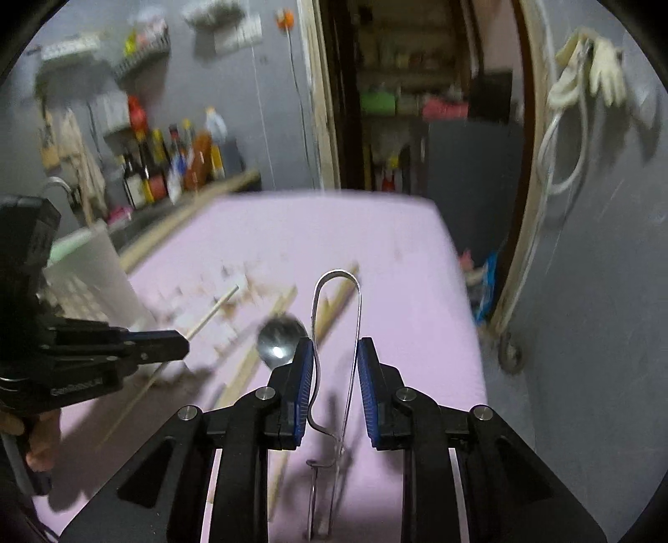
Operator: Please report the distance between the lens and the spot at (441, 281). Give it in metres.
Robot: about 0.245 m
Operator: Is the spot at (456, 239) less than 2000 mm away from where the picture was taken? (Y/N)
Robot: Y
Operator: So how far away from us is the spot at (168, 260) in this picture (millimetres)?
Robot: about 357 mm
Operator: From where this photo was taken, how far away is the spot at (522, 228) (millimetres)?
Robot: about 726 mm
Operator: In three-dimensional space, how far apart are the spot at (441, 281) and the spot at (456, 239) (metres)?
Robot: about 1.042 m
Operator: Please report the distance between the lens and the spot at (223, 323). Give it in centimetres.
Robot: about 23.3 cm
